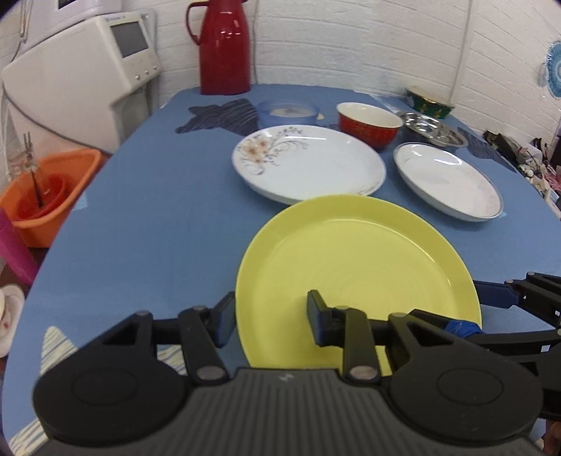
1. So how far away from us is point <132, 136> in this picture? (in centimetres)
39.5 centimetres
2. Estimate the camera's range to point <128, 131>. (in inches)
22.0 inches
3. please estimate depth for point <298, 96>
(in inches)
22.6 inches
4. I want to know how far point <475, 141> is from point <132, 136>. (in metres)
0.798 metres
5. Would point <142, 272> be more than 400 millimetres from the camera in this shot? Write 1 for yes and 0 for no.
0
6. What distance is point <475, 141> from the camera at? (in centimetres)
53.2 centimetres
